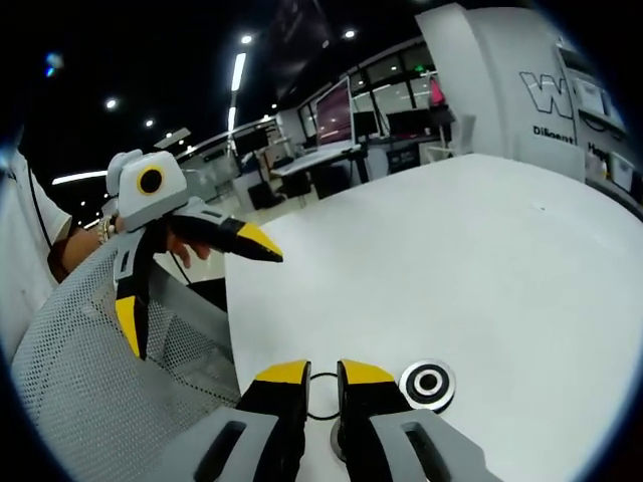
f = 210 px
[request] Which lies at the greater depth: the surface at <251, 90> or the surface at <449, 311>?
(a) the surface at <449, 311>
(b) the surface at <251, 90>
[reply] b
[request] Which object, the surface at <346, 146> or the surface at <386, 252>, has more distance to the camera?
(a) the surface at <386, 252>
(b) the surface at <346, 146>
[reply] b
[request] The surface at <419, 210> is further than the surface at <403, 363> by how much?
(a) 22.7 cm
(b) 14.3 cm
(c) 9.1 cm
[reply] a
